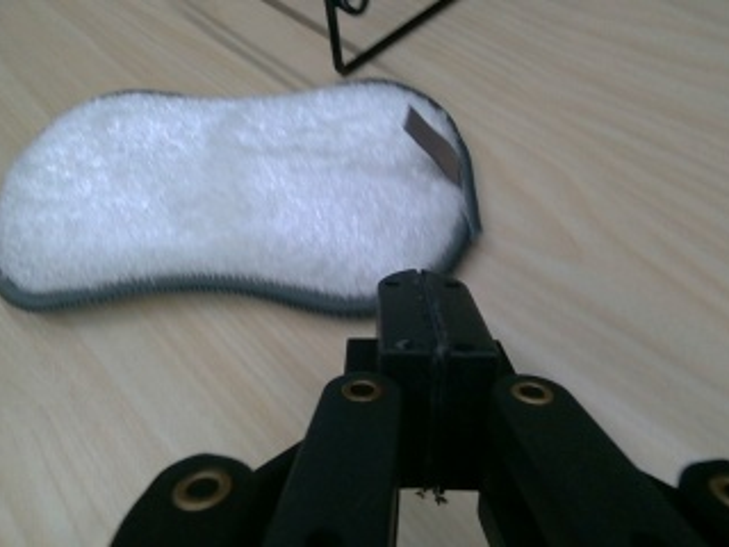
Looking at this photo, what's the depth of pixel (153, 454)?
I'd say 14 centimetres.
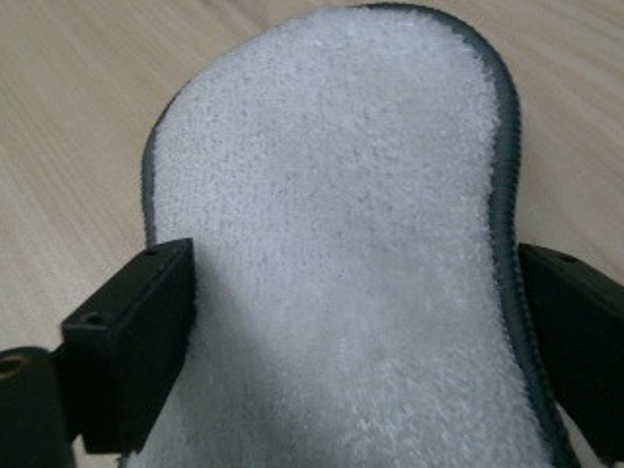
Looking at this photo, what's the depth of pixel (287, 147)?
I'd say 10 centimetres.
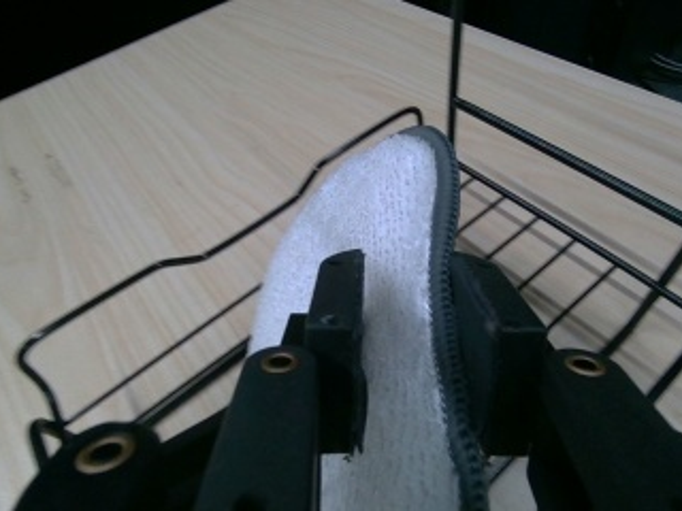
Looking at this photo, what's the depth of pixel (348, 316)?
I'd say 7 centimetres.
